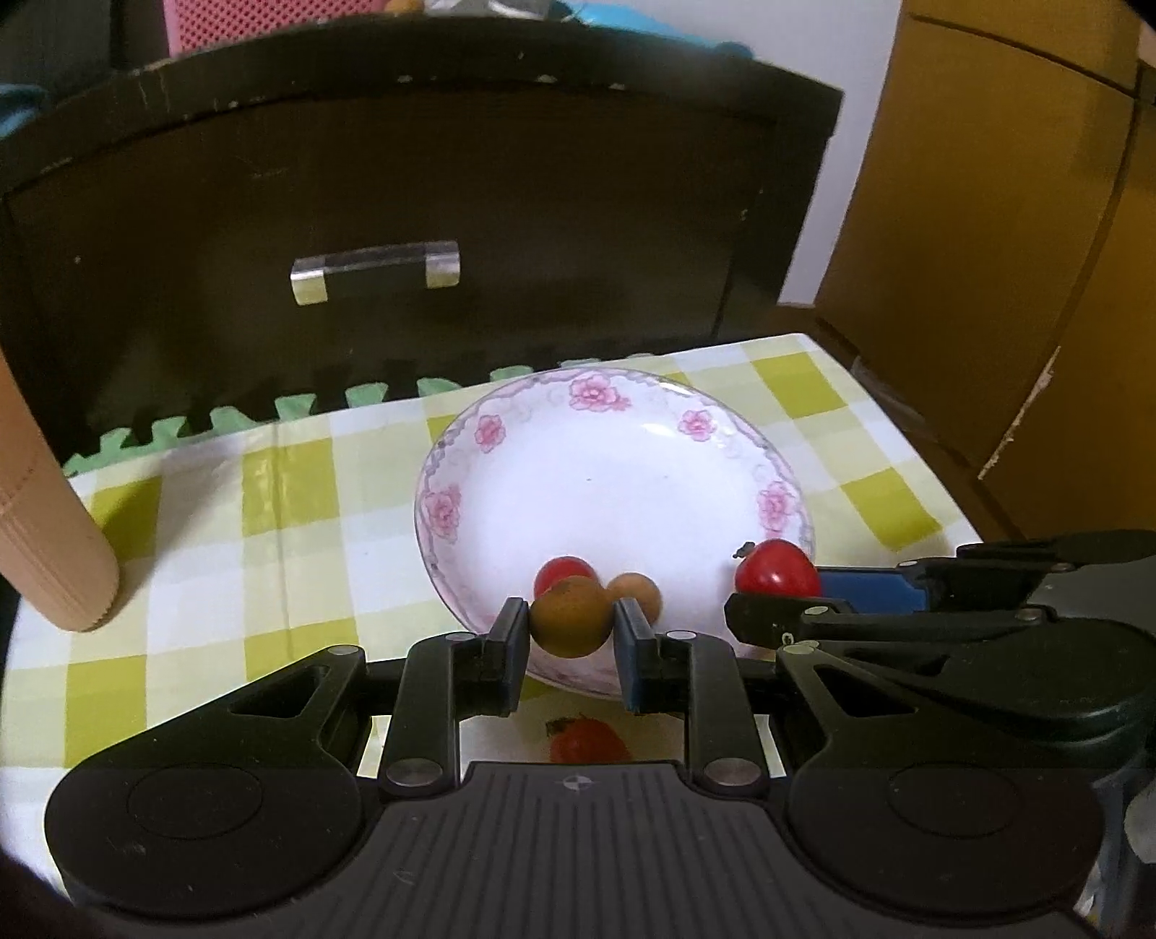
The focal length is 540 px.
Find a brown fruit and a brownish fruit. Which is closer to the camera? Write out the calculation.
Brown fruit: pixel (632, 581), depth: about 21.8 cm
Brownish fruit: pixel (571, 614), depth: about 13.9 cm
Depths: 13.9 < 21.8
Closer to the camera: brownish fruit
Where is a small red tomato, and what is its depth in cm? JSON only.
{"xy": [777, 568], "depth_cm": 17.7}
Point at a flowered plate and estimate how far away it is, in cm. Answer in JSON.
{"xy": [615, 467], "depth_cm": 28.7}
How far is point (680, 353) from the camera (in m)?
0.361
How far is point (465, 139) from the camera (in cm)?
22.6
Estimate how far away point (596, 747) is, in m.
0.180
